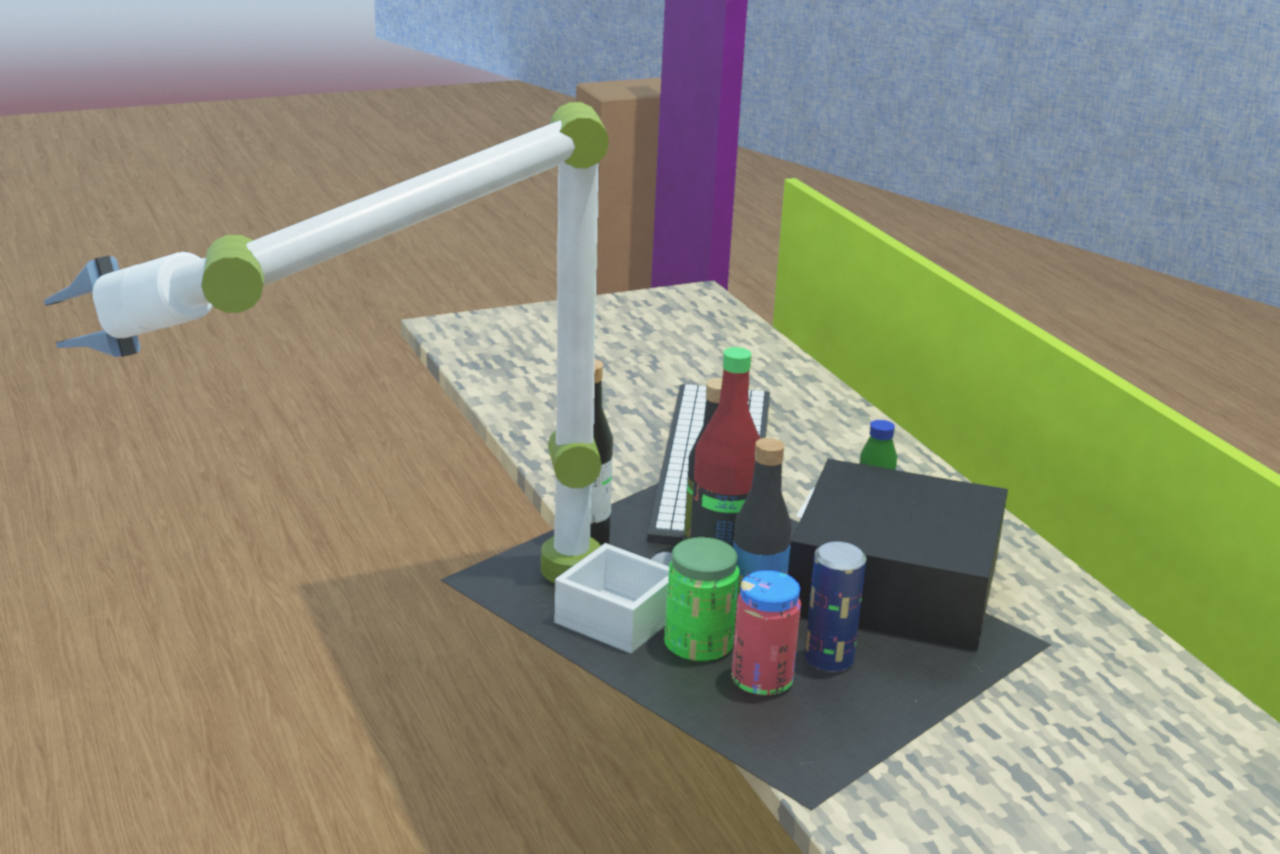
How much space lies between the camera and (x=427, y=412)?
12.216 ft

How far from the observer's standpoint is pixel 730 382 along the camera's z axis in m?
1.748

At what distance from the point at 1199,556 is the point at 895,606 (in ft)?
1.383

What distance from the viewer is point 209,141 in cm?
550.0

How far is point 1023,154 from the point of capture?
16.218 ft

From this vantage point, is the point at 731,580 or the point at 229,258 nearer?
the point at 229,258

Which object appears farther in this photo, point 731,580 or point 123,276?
point 731,580

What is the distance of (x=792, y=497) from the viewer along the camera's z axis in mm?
2099

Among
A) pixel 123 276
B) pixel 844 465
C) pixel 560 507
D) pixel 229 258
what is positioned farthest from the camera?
pixel 844 465

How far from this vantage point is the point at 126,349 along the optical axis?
159.8cm

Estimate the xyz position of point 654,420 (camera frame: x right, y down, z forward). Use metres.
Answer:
(0.020, -0.009, 2.283)

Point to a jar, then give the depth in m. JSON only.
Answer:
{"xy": [701, 599], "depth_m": 1.717}

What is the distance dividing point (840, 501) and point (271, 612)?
141.5 cm

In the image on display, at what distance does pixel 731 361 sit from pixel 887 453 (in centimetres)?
33.6

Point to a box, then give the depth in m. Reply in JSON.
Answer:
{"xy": [907, 548], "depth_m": 1.803}

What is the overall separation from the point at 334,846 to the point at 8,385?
71.46 inches

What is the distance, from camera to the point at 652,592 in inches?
69.86

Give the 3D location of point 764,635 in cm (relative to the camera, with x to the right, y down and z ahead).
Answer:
(12.6, 21.1, 166.8)

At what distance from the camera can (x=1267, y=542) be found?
1.860 m
